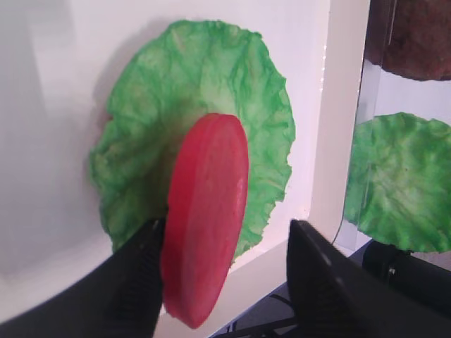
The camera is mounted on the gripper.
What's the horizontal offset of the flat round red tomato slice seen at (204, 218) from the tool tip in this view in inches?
0.3 in left
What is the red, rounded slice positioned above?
The red slice is positioned above a green, ruffled, leaf-like piece.
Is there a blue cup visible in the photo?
No, there is no blue cup visible in the photo.
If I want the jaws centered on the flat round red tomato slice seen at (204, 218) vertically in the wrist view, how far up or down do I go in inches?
0.3 in up
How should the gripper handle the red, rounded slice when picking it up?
The gripper should grasp it gently by its opposite edges to avoid crushing or bending it.
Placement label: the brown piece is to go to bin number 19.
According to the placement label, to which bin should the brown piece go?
Bin number 19.
